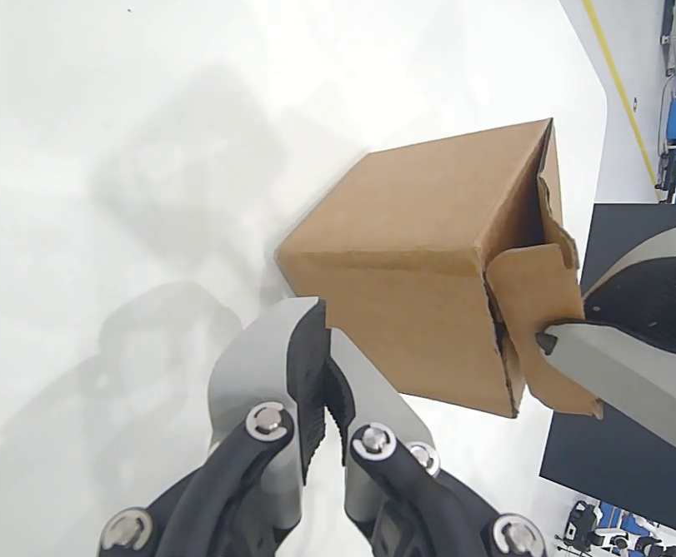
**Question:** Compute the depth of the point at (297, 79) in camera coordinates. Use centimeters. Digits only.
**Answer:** 17.2

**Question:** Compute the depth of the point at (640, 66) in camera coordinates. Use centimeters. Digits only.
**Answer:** 397.4

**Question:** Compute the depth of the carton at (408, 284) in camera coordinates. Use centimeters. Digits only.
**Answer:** 13.4

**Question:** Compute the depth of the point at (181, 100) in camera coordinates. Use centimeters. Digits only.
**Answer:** 13.7

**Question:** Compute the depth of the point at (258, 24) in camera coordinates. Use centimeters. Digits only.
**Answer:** 15.6

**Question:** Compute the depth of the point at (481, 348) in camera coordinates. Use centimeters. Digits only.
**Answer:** 13.5

